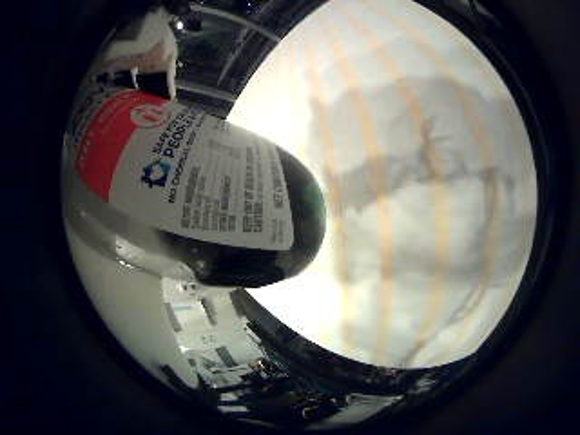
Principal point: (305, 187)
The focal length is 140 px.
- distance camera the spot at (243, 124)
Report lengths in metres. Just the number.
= 0.554
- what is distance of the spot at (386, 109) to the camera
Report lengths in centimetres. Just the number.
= 14.9
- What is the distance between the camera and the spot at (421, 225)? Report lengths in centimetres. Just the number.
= 11.4
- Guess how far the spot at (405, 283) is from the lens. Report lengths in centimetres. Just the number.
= 11.1
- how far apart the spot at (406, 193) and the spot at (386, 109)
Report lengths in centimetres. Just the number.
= 10.7
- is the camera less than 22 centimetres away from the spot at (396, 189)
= yes
